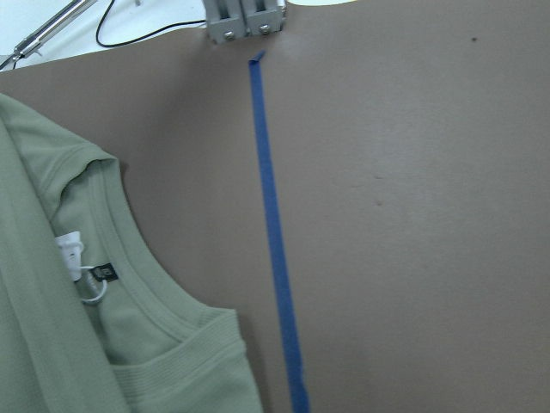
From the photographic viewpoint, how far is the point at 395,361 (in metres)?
0.22

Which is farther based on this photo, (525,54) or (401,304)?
(525,54)

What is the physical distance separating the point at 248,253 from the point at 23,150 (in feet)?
0.75

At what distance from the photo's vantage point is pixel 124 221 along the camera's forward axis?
11.42 inches

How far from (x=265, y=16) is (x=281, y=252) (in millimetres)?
212

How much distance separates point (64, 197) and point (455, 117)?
0.30 meters

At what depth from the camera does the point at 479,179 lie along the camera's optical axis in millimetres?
269

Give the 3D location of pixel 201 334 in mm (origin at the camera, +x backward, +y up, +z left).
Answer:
(-234, -76, 44)

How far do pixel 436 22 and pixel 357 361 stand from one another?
0.29 metres

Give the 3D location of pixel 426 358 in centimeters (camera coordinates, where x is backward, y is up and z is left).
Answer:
(-22.1, -8.5, -8.4)

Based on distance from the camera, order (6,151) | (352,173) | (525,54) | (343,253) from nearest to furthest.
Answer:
1. (343,253)
2. (352,173)
3. (525,54)
4. (6,151)

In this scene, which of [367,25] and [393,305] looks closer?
[393,305]

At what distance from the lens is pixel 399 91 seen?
1.027ft

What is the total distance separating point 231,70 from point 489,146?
0.713ft

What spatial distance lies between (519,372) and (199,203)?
8.70 inches

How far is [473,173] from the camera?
0.27 meters

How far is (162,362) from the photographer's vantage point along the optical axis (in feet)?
0.76

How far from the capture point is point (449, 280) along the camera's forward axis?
9.44 inches

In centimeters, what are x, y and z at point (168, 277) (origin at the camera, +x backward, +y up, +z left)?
(-26.3, -4.8, 7.1)

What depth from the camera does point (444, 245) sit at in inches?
9.85

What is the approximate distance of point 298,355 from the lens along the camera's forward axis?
0.758ft

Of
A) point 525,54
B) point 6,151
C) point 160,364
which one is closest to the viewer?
point 160,364

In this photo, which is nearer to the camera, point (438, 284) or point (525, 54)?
point (438, 284)
